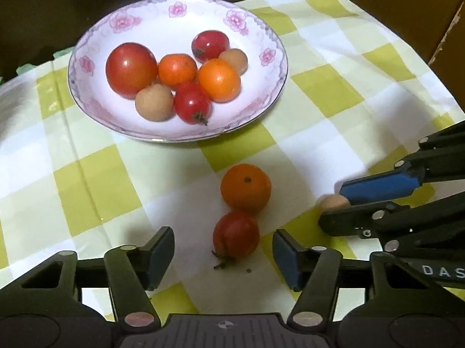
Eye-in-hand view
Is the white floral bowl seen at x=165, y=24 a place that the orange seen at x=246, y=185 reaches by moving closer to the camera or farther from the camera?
farther
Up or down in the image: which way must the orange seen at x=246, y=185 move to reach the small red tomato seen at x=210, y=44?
up
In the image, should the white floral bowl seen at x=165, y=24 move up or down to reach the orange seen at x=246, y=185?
down
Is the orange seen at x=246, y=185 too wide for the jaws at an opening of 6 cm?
no
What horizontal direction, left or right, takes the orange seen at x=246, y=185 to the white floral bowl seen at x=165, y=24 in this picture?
left
